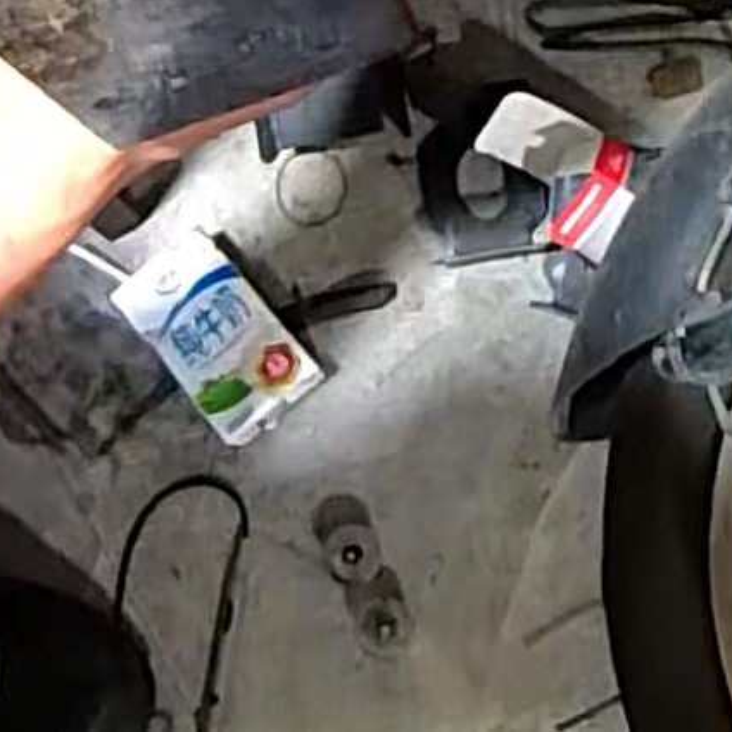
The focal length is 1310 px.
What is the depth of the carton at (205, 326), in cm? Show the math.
Edges: (153, 256), (282, 415)
True size ~ 11.5 cm
Size in pixels = sqrt((282 - 153)**2 + (415 - 256)**2) = 205 px
Depth = focal length * true size / size in pixels = 1310 * 11.5 / 205 = 73.5 cm
